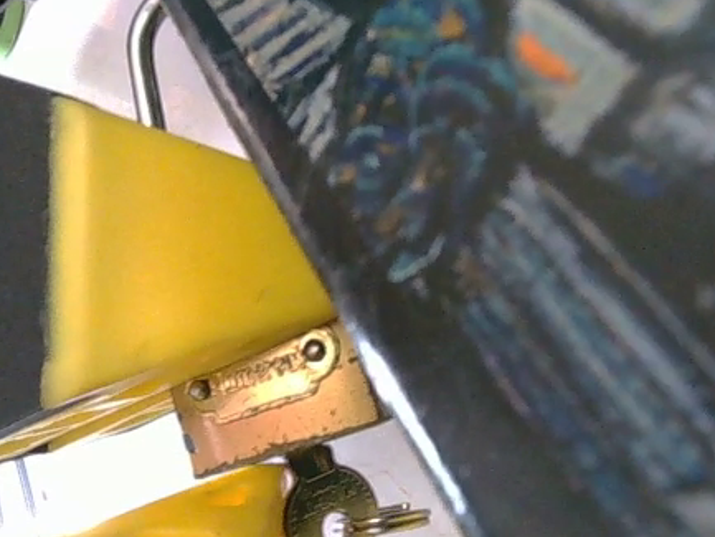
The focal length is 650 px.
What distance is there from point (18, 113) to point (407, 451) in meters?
0.101

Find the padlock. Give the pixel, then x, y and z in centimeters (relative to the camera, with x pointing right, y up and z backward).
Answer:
[276, 399], at (-1.1, -1.8, -9.0)

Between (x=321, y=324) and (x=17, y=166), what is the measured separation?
0.135 ft

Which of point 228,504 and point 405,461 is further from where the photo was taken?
point 405,461

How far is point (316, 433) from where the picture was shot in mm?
89

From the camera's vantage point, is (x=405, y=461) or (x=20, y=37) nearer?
(x=405, y=461)

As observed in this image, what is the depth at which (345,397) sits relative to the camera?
0.289ft

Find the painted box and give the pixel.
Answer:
[598,197]

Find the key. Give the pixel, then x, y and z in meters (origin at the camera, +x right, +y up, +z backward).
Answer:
[329, 514], at (-0.004, -0.035, -0.092)

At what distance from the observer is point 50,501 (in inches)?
10.50

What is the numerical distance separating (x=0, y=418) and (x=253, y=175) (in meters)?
0.039

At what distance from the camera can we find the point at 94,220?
72 mm

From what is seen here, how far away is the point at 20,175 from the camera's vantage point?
7.2 cm

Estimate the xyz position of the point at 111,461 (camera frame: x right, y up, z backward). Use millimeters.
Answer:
(-89, -70, -236)

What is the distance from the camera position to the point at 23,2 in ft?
1.375

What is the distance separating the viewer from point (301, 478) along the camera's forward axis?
9.2cm

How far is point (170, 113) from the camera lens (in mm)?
247

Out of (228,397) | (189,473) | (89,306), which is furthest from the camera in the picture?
(189,473)

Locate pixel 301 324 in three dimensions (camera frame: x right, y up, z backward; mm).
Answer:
(-7, -7, -84)
